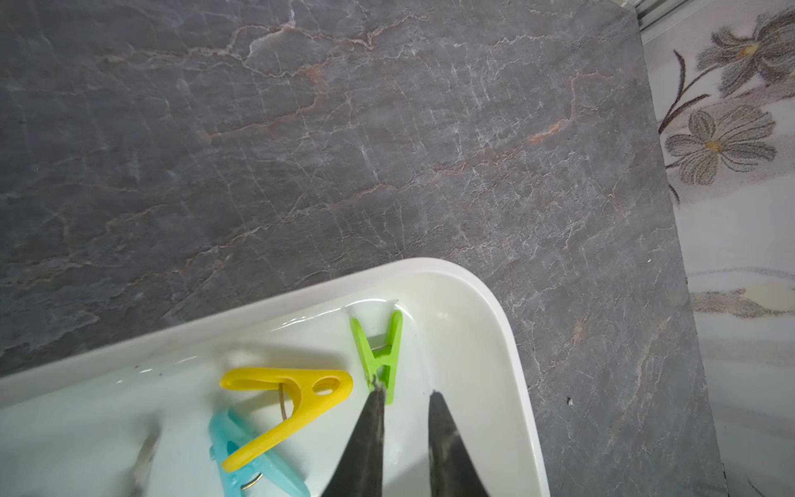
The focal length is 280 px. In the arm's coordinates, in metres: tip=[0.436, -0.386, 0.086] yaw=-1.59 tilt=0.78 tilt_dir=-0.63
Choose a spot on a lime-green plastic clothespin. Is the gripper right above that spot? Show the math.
Lime-green plastic clothespin: pixel (378, 352)
Going straight down, the gripper lands at: (346, 361)
Gap right in the image ≈ 0.017 m
Gap up in the image ≈ 0.003 m
Image right, in the arm's axes = (cos(yaw), sin(yaw)) = (cos(-1.59), sin(-1.59)) = (-0.019, -1.000)
Image up, in the arm's axes = (-sin(yaw), cos(yaw)) = (1.000, -0.019)
Move = gap right · image right + gap up · image up = 0.017 · (-0.019, -1.000) + 0.003 · (1.000, -0.019) = (0.003, -0.017) m
Goal = tip + move = (0.436, -0.386) + (0.003, -0.017) = (0.439, -0.403) m
Length of the move = √(0.003² + (-0.017)²) = 0.017 m
Lined up (within 0.02 m)? 0.017 < 0.02, so yes
